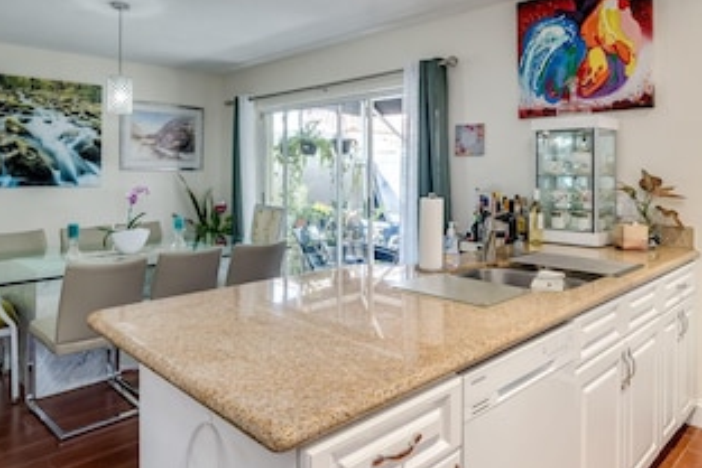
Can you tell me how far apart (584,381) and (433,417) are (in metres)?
0.79

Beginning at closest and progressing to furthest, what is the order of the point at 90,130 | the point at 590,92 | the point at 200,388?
the point at 200,388 < the point at 590,92 < the point at 90,130

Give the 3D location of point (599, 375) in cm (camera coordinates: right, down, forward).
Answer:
(80, 45, 178)

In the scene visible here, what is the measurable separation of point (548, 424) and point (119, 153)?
15.0 ft

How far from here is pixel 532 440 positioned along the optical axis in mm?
1422

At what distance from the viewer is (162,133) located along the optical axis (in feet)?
17.0

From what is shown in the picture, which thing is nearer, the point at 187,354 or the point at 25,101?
the point at 187,354

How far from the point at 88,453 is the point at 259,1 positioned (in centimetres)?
264

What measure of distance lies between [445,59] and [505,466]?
282 centimetres

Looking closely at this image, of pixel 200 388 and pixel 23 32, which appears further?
pixel 23 32

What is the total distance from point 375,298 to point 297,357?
592 millimetres

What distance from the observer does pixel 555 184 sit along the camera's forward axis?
298 cm

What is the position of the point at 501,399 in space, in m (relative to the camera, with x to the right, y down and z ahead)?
(0.35, 0.39, 1.31)

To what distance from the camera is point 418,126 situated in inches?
143

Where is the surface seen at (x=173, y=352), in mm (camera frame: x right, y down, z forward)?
(-390, 252, 1142)

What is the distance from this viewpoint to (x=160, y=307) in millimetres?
1528

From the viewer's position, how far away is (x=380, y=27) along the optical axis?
3.84m

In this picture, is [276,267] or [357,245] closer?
[276,267]

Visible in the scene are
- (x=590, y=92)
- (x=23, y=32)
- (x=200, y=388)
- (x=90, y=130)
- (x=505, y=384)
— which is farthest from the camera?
(x=90, y=130)

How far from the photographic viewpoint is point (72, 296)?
2.44m

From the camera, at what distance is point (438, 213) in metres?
2.09

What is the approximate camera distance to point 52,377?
9.89ft

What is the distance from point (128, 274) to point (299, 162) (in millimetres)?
2642
